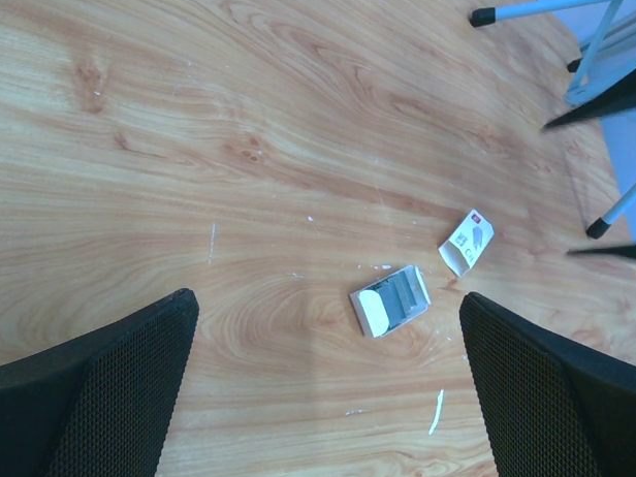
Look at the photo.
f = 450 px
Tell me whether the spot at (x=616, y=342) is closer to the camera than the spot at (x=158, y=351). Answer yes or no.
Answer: no
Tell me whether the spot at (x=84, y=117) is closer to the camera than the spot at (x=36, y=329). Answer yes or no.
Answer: no
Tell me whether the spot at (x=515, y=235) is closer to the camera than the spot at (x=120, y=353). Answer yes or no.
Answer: no
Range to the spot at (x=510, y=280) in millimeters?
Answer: About 419 mm from the camera.
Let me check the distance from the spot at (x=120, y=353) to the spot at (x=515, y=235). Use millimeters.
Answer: About 431 mm apart.
